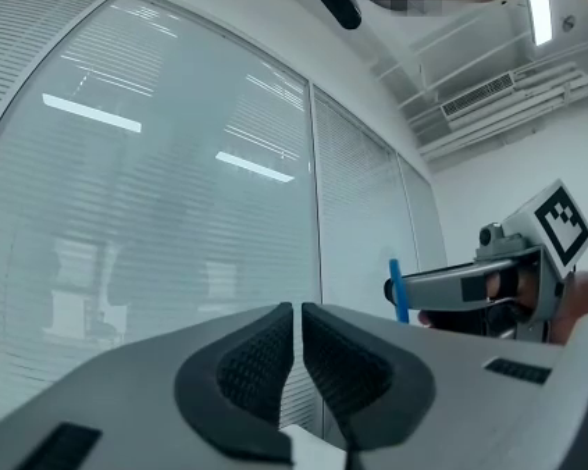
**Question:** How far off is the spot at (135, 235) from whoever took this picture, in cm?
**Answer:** approx. 42.2 cm

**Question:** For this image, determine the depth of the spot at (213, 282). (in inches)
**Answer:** approx. 20.9 in

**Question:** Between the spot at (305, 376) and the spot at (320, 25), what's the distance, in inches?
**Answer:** approx. 92.9 in

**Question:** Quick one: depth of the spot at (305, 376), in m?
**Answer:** approx. 0.631 m

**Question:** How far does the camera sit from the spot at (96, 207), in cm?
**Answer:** approx. 36.6 cm

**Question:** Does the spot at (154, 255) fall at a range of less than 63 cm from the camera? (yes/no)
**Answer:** yes

